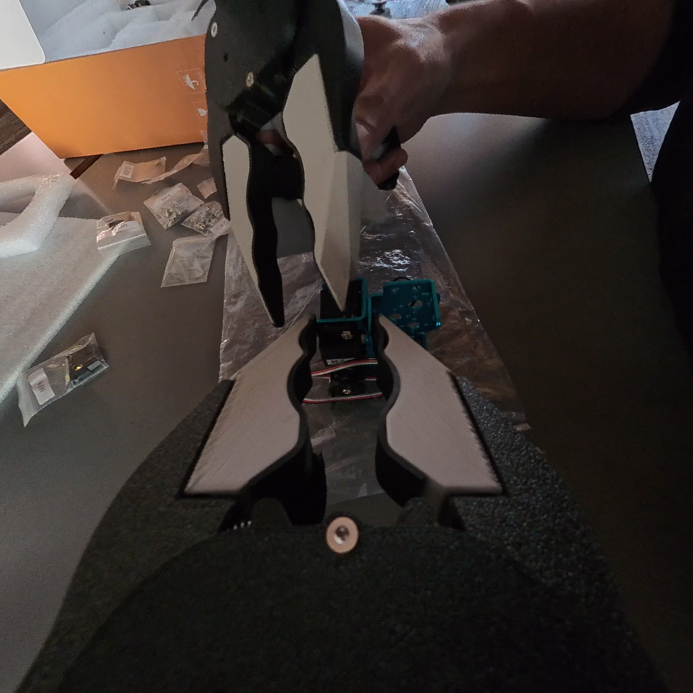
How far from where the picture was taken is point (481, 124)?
0.979 feet

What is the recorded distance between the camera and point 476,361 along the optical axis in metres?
0.18

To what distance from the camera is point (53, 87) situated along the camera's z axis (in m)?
0.30

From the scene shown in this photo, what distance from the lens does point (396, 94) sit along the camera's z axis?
0.561 feet

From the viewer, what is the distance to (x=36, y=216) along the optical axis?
282 millimetres

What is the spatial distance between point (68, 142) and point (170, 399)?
39.5 centimetres

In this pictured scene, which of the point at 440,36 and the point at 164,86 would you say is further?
the point at 164,86

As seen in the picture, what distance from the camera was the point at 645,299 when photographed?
0.18m

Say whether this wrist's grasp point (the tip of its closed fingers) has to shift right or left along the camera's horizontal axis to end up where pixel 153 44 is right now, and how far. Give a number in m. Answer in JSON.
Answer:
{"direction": "left", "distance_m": 0.180}

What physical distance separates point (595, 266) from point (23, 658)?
38.6 cm

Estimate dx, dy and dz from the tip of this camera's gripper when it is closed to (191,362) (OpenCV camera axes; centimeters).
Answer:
(-10.8, 2.6, 5.1)

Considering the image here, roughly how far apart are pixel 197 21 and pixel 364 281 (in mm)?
442

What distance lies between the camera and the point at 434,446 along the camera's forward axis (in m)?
0.07

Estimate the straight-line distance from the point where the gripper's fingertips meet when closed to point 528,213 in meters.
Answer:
0.19

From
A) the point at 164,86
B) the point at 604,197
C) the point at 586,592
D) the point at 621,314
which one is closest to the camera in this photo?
the point at 586,592

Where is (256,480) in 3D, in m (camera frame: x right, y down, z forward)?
(-0.020, 0.029, 0.064)

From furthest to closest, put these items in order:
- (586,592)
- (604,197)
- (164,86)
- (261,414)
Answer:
1. (164,86)
2. (604,197)
3. (261,414)
4. (586,592)

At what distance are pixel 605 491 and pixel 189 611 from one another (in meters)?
0.18

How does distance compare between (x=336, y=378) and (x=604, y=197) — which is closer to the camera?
(x=336, y=378)

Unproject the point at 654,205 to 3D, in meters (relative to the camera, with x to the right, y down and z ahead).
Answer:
(0.234, -0.107, 0.220)

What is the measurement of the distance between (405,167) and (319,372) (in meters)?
0.24

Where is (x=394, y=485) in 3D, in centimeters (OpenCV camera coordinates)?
(1.2, 3.5, 7.4)

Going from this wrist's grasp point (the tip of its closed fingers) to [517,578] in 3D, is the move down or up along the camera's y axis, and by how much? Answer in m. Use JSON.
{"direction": "down", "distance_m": 0.051}

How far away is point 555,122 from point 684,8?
0.09 meters

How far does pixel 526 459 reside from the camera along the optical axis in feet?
0.23

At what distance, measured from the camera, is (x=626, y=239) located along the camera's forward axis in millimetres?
209
